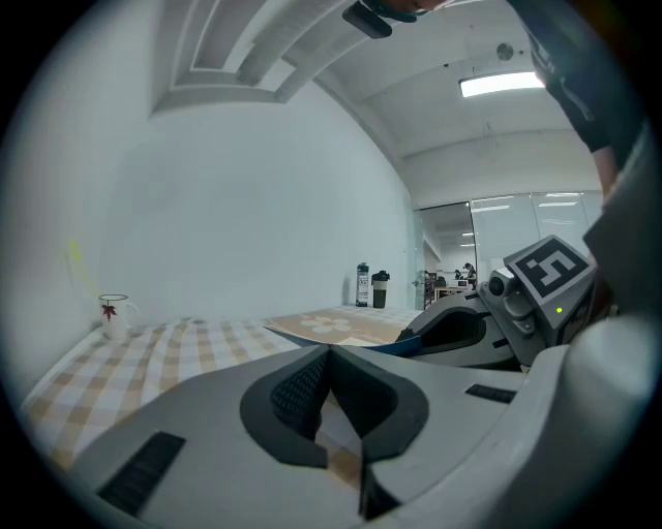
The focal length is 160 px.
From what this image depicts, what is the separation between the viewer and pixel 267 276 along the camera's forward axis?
584 mm

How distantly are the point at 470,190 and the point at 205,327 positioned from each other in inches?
140.57

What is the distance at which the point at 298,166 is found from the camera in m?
0.706

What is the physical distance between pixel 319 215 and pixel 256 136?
48.6 cm

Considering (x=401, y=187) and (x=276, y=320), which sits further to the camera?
(x=401, y=187)

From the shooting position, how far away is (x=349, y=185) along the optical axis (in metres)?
1.031

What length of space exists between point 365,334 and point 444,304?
0.357m

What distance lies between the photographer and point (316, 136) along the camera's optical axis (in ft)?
2.635

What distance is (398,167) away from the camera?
2518mm

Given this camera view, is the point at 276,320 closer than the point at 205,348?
No

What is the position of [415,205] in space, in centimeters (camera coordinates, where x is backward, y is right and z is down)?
(-262.0, 156.6, -110.9)

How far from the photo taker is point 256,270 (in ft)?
1.806

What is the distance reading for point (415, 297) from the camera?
222.4 cm

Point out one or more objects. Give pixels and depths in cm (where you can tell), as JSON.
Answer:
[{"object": "white wall", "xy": [260, 208], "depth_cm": 56.4}, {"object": "mug", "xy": [115, 311]}]

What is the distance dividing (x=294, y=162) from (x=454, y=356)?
87.9 centimetres

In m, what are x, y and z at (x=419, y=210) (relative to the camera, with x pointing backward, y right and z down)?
(-2.613, 1.642, -1.010)

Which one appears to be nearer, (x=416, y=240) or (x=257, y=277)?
(x=257, y=277)

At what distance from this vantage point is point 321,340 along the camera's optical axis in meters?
0.402
